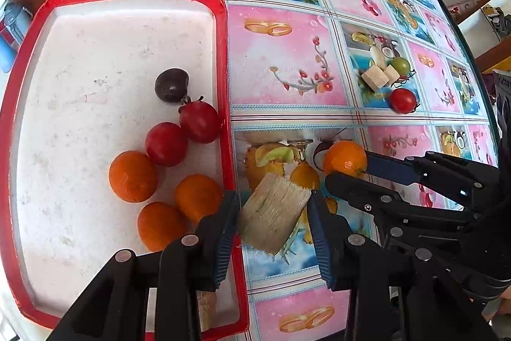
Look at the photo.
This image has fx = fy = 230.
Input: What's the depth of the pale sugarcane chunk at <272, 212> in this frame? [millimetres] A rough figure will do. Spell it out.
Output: one hundred millimetres
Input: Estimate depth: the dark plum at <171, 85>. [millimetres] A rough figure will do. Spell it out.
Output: one hundred fifty-eight millimetres
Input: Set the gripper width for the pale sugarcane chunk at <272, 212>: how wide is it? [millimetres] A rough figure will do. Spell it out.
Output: twenty-six millimetres
